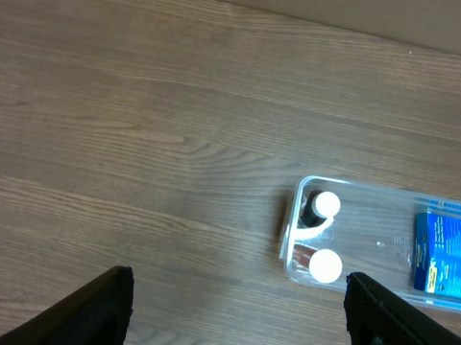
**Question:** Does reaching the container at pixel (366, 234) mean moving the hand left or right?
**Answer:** It's right for the container at pixel (366, 234).

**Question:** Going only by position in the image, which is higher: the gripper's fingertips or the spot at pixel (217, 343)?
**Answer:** In the image, the gripper's fingertips appear higher than the spot at pixel (217, 343).

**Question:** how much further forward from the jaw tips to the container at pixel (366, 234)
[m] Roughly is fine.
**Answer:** Roughly 0.32 meters.

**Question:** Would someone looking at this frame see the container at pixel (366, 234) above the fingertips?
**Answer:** Yes.

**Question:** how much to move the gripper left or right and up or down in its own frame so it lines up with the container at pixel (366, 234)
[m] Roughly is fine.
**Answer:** Move 0.20 meters right and 0.22 meters down.

